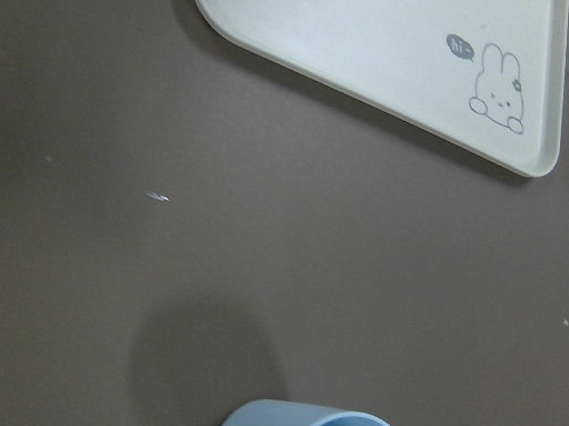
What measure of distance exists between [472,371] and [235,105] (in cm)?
24.0

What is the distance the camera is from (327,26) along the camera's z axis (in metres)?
0.329

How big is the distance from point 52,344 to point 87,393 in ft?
0.092

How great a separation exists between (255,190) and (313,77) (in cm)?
8.0

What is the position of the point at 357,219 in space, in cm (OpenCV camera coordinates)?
(4.6, 0.4, 32.4)

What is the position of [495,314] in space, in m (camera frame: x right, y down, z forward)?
(0.152, 0.073, 0.372)

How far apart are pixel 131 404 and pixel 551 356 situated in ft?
1.041

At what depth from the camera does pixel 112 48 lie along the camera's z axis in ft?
0.866

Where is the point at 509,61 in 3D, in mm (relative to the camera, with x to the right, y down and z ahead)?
(178, -120, 411)

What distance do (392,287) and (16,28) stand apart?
253 mm

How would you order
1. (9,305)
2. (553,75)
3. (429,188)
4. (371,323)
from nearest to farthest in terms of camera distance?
1. (9,305)
2. (371,323)
3. (429,188)
4. (553,75)

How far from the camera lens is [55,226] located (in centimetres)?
24.1

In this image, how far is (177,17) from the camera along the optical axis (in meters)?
0.283

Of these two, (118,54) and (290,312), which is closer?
(118,54)

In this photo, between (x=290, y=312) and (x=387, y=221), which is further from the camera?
(x=387, y=221)

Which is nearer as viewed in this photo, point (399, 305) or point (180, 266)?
point (180, 266)

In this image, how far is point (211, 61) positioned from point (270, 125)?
4.8 centimetres

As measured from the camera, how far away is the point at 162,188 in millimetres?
268

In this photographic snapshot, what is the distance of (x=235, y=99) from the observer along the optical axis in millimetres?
293

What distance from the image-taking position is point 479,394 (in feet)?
1.164

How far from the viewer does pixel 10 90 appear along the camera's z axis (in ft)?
0.784

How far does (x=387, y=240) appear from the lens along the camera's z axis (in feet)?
1.093

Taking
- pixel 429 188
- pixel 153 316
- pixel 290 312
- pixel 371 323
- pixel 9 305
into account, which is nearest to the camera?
pixel 9 305
